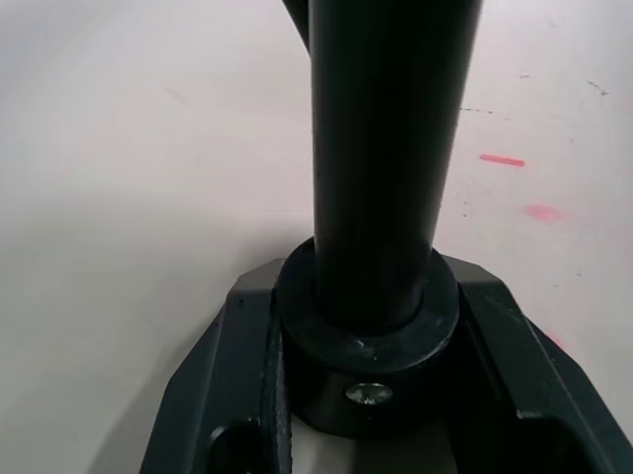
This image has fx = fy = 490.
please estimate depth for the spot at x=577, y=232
4.7 in
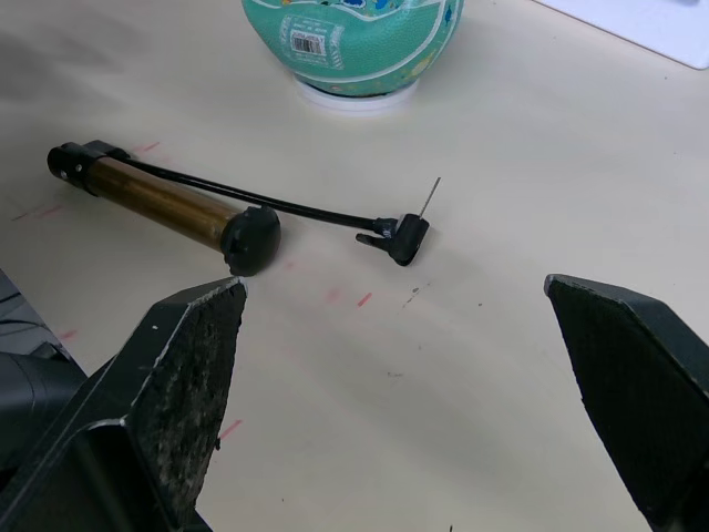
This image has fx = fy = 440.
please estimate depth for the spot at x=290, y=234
11.6 in
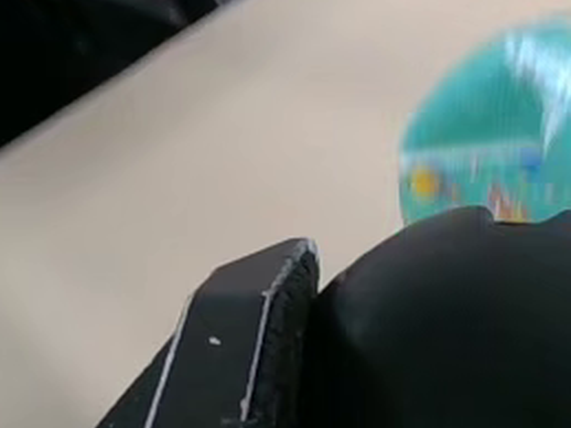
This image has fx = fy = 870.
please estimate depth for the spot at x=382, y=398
2.8 in
